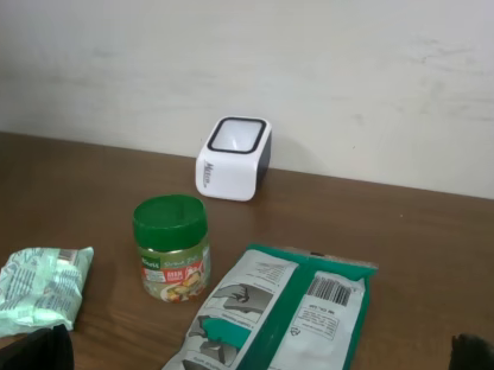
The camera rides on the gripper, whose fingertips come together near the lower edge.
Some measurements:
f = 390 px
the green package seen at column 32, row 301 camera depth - 317 mm
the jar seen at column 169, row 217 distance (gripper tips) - 256 mm
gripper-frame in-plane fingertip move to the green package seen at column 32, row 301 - Left 183 mm, then down 128 mm
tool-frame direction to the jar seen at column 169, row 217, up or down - Down
